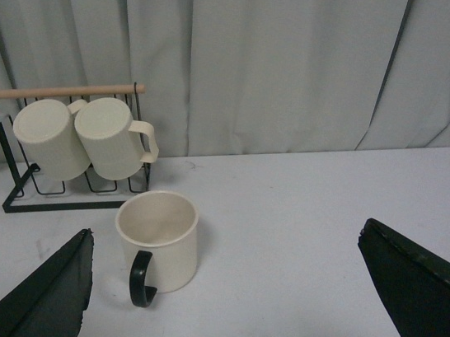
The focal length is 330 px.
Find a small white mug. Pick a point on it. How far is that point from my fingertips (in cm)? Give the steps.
Where the fingertips would meet: at (212, 230), depth ≈ 10.0 cm
Small white mug: at (44, 128), depth ≈ 41.8 cm
Ahead = object depth − fingertip depth = 41.8 − 10.0 = 31.8 cm
Right of the fingertips ≈ -19.0 cm
Down from the fingertips ≈ -5.9 cm
Distance = √(ahead² + right² + down²) = √(31.8² + (-19.0)² + (-5.9)²) = 37.5 cm
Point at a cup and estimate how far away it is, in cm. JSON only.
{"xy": [156, 222], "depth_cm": 43.0}
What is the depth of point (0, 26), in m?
0.486
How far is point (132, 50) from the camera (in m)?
0.490
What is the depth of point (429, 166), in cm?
59.0
